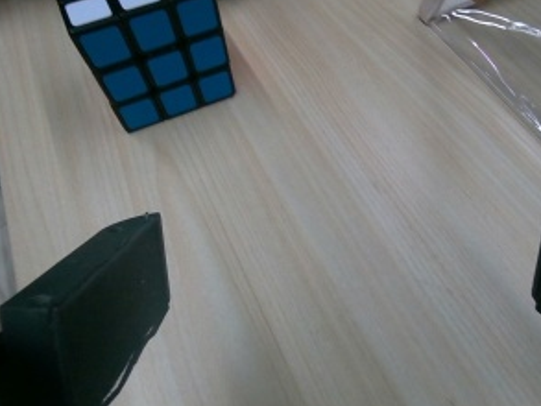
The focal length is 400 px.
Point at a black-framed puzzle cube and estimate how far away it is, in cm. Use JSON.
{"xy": [143, 23], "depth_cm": 15.1}
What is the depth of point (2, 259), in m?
0.210
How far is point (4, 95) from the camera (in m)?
0.202
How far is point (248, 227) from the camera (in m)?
0.166
